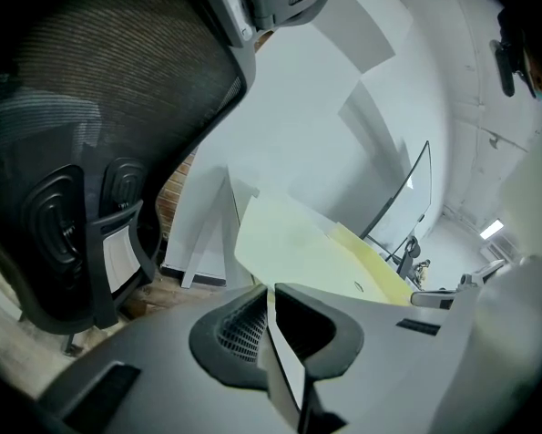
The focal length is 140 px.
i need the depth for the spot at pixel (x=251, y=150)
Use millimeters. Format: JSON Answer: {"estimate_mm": 497}
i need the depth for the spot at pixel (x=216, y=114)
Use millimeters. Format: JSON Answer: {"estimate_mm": 267}
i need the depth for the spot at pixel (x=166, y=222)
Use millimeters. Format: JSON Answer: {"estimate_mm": 695}
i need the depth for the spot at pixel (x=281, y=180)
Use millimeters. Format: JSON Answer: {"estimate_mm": 606}
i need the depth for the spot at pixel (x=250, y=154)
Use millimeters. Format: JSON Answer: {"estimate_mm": 503}
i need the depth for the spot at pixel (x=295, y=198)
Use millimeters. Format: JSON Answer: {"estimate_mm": 895}
